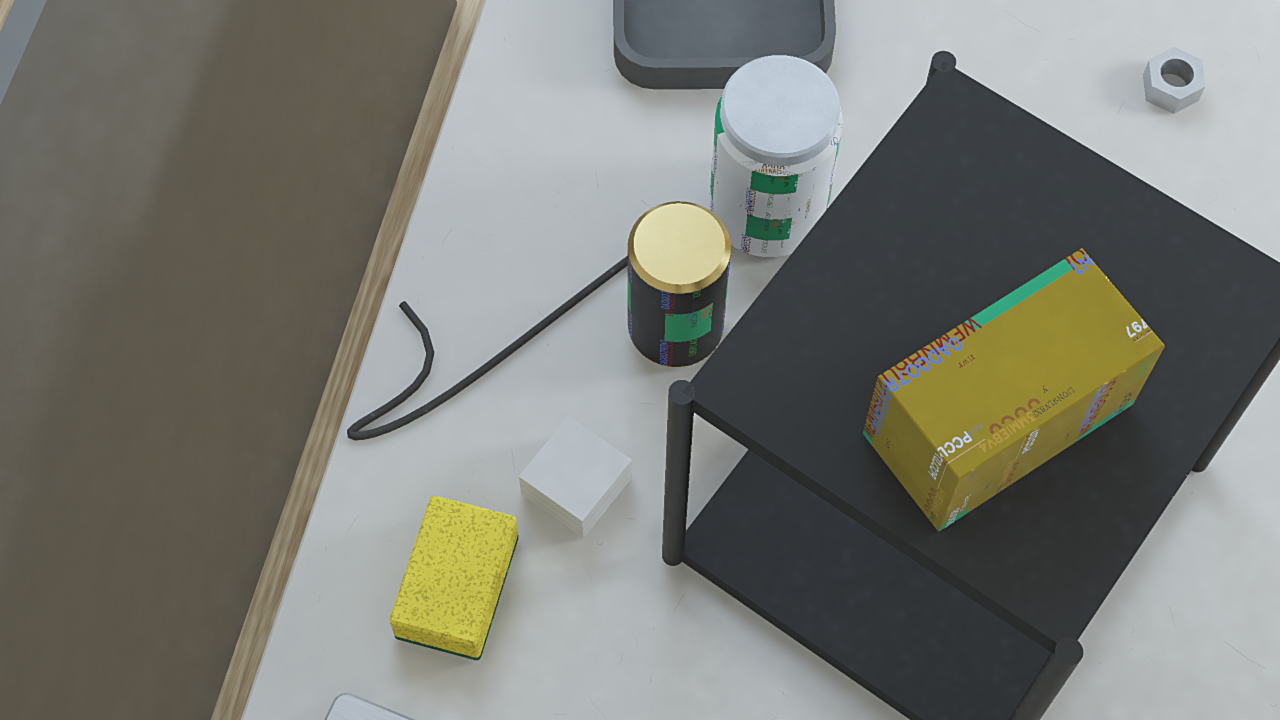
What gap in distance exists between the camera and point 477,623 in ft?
4.295

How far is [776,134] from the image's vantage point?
4.390 feet

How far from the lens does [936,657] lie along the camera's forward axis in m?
1.322

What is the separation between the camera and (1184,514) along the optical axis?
1380 millimetres

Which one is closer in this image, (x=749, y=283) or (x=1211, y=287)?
(x=1211, y=287)

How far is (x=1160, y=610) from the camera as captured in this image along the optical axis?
53.25 inches

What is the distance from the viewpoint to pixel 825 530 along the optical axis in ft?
4.452

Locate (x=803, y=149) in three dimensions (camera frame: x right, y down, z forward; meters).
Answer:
(0.105, -0.135, 1.333)

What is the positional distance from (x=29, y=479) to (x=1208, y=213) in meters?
0.855

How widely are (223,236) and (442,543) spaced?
21.96 inches

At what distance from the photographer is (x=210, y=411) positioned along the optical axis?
1.865 metres

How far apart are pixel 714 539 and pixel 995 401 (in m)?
0.353

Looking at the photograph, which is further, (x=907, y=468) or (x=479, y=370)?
(x=479, y=370)

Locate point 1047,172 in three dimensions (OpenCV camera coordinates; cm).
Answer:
(23.1, -10.6, 118.2)

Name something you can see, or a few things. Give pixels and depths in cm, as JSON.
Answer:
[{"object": "nut", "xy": [1177, 67], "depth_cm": 151.4}]

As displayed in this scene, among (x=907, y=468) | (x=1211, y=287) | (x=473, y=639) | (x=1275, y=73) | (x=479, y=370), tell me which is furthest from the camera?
(x=1275, y=73)

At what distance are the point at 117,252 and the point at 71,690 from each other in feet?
1.216

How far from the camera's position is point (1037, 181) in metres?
1.180
